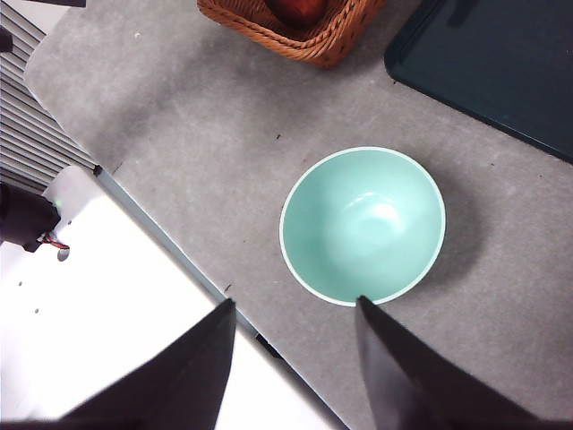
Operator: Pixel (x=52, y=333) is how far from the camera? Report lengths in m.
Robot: Around 0.440 m.
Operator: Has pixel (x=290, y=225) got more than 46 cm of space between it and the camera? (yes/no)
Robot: no
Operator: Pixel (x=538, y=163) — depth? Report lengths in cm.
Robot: Estimated at 30.6 cm.
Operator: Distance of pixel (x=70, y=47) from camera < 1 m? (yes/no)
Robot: yes
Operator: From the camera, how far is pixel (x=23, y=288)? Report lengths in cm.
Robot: Roughly 48.0 cm.
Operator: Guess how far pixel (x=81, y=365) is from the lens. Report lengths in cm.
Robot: Maybe 41.1 cm.
